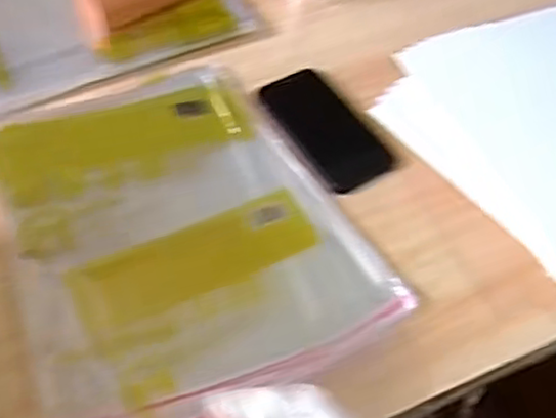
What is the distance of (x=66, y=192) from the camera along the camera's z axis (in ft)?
2.074

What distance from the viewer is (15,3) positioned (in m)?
0.824

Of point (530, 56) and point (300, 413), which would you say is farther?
point (530, 56)

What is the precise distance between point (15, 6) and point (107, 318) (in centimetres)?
44.7

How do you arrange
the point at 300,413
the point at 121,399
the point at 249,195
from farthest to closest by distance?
the point at 249,195
the point at 121,399
the point at 300,413

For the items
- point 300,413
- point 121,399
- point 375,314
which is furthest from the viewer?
point 375,314

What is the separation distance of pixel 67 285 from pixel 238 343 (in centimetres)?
15.1

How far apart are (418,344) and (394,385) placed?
41 mm

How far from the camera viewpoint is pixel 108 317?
1.861ft

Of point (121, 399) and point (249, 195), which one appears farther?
point (249, 195)

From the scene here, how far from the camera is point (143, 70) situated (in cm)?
73.4

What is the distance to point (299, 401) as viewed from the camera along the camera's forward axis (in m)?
0.370

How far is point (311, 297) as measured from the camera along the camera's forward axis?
59.5cm

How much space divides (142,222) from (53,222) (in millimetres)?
77

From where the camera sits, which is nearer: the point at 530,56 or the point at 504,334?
the point at 504,334

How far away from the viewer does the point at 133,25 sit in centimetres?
72.8

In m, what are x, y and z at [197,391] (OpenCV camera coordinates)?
(-0.061, 0.139, 0.530)

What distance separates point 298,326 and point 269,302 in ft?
0.104

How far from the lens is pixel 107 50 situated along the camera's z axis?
726 millimetres

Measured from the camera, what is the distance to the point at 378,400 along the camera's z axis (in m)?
0.561

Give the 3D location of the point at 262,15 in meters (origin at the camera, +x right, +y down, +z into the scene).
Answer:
(-0.017, -0.212, 0.781)

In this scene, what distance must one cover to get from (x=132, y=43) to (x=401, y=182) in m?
0.312

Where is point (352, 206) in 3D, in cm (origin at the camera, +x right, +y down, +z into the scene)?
(6.9, -0.2, 65.1)
